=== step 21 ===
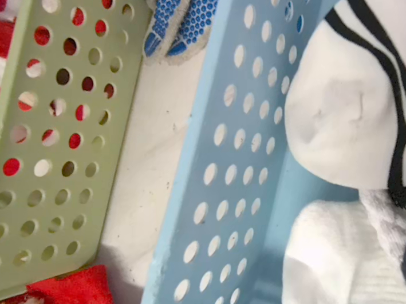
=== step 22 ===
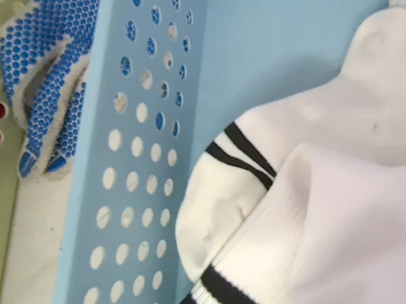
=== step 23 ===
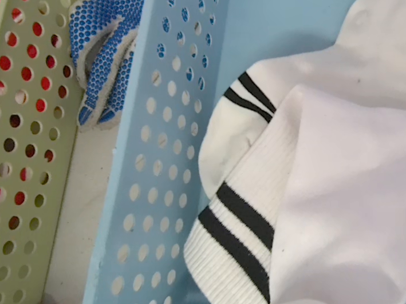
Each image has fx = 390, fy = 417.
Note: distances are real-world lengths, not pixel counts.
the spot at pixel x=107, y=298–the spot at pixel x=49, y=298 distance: 12.8 centimetres
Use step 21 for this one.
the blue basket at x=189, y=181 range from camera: 14.6 centimetres
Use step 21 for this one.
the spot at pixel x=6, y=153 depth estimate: 20.8 centimetres
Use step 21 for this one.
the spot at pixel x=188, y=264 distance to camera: 15.9 centimetres
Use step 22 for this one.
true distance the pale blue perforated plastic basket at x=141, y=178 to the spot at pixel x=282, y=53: 10.4 centimetres
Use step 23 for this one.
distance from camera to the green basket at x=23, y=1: 28.6 centimetres
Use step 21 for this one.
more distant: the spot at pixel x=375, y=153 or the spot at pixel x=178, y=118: the spot at pixel x=178, y=118
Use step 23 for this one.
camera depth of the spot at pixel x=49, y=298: 31.8 centimetres
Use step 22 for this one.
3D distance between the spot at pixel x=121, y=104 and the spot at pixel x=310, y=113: 8.4 centimetres
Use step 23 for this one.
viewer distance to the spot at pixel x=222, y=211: 23.1 centimetres
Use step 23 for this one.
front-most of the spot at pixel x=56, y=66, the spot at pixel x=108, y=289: the spot at pixel x=108, y=289
